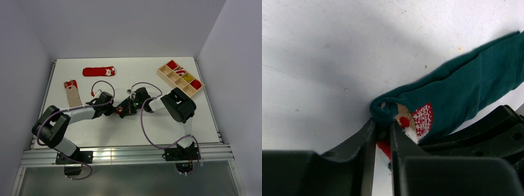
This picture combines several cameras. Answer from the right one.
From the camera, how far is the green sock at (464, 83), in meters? 0.191
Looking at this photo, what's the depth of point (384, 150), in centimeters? 14.8
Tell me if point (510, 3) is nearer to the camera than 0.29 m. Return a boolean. True
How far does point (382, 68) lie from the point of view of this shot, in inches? 5.6
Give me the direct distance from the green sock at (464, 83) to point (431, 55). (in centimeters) 5.6
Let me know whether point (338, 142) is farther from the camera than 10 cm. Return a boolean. True
